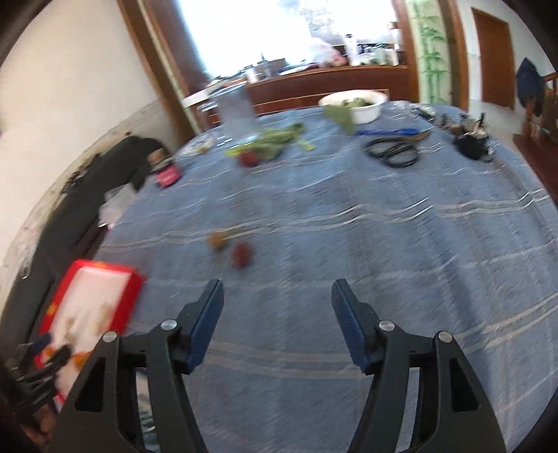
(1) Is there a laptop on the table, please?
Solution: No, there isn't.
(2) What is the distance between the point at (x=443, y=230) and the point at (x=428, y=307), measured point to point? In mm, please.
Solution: approx. 91 millimetres
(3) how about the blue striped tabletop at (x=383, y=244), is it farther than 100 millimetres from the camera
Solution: yep
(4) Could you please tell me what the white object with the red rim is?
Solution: It is an open container, like a bin or tray.
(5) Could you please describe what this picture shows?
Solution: A robot's black gripper fingers reach over a blue-grey striped table with two small brownish objects near the middle, a red-rimmed white container at the left, and various items at the far end near a window.
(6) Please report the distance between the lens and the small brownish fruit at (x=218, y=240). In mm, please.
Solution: approx. 256 millimetres
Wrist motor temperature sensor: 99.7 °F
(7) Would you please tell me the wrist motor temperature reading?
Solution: 99.7 °F
